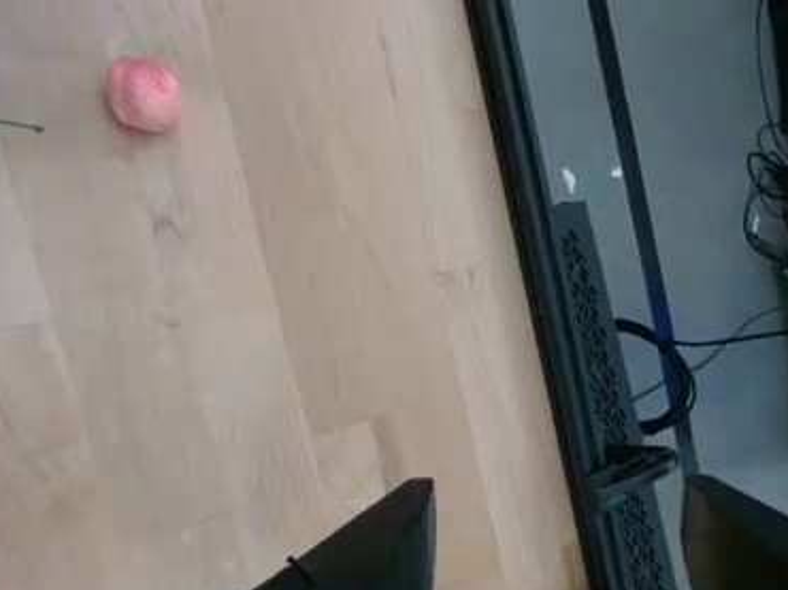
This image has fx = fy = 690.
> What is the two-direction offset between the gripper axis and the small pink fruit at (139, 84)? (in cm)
15.5 cm left and 7.4 cm up
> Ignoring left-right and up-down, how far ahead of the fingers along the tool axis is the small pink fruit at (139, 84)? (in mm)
214 mm
